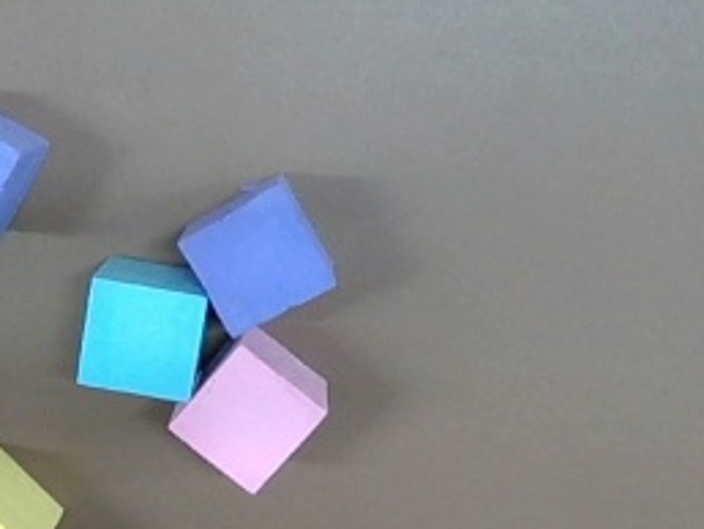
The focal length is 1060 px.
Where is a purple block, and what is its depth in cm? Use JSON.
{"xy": [255, 252], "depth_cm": 54.0}
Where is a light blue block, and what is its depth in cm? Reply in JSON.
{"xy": [145, 320], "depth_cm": 54.9}
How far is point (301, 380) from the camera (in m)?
0.578
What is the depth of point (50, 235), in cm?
60.0
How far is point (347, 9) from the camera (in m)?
0.567
